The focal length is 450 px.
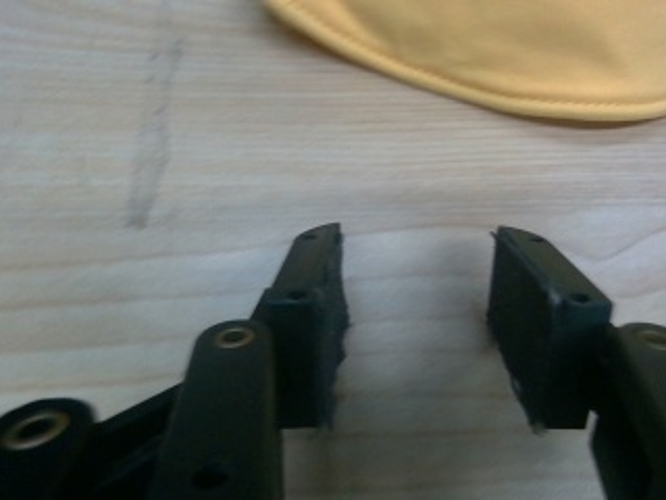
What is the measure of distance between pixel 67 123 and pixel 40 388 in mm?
78

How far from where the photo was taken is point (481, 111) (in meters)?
0.135

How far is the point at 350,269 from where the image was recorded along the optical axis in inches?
4.55

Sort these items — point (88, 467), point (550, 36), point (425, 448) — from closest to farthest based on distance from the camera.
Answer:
point (88, 467) < point (425, 448) < point (550, 36)

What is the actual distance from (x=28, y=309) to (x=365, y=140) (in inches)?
3.82

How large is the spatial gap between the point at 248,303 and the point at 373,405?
1.53 inches

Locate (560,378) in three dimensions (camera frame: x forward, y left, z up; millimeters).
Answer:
(69, -37, -21)

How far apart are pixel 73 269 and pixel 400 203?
86 mm

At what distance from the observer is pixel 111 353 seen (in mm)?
110

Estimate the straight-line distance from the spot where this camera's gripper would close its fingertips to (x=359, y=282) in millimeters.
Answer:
14

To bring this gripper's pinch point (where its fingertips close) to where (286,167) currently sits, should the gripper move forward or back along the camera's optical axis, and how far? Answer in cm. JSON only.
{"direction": "forward", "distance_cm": 1.9}

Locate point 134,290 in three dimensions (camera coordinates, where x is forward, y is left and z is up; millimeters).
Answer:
(117, 49, -10)

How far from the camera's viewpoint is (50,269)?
0.121 metres

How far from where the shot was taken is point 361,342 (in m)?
0.107

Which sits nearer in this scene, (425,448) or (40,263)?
(425,448)

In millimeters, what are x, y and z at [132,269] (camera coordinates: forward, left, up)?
(120, 50, -5)

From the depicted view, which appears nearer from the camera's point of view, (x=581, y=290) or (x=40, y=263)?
(x=581, y=290)

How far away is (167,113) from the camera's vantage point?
142 mm

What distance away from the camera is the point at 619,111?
121 mm

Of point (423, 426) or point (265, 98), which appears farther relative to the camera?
point (265, 98)

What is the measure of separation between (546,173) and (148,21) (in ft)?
0.463

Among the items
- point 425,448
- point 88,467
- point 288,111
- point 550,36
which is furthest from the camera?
point 288,111

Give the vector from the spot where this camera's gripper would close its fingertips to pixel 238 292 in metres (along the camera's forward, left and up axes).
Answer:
(0.003, 0.044, -0.003)

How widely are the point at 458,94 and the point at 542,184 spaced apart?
0.122 ft

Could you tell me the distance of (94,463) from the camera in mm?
61

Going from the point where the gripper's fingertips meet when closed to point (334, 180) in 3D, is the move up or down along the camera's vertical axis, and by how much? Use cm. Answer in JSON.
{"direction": "up", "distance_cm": 2.7}

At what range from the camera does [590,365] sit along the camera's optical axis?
6.8cm
